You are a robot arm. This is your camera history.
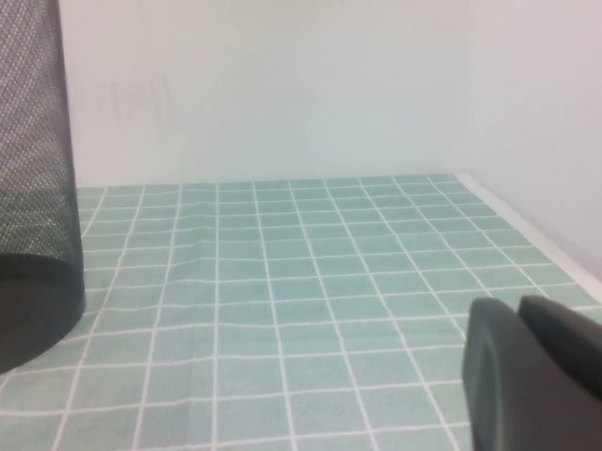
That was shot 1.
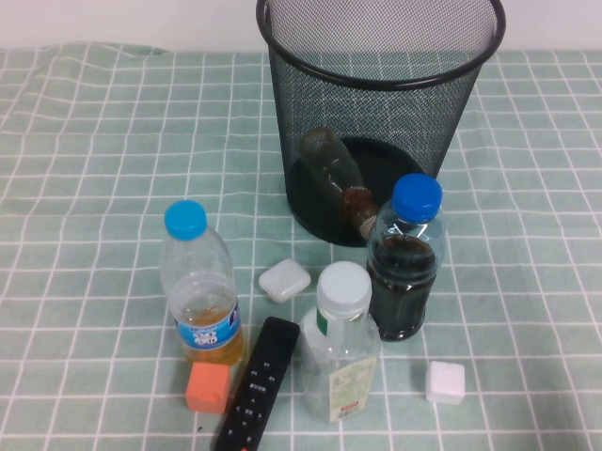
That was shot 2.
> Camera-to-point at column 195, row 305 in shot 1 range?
The depth is 0.598 metres.
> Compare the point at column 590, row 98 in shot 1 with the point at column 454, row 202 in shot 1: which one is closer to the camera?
The point at column 590, row 98 in shot 1 is nearer the lens.
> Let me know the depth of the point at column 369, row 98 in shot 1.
The depth is 0.923 metres.
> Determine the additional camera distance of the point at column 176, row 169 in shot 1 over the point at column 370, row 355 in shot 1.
By about 0.411 metres.
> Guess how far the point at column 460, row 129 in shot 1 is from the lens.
0.957 metres from the camera.
